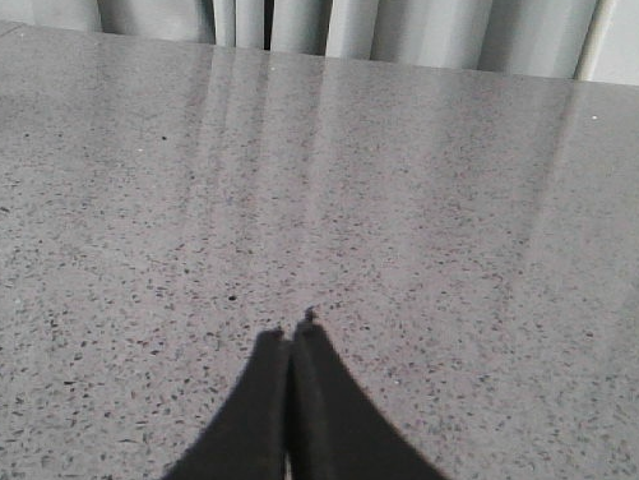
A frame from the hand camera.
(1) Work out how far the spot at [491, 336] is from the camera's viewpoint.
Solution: Somewhere near 10 in.
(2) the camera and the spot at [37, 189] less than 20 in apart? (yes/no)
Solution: Yes
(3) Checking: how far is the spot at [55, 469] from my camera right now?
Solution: Its depth is about 7 in.
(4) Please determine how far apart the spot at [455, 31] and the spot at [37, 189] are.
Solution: That's roughly 19 in.
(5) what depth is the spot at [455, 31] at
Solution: Roughly 25 in from the viewpoint.
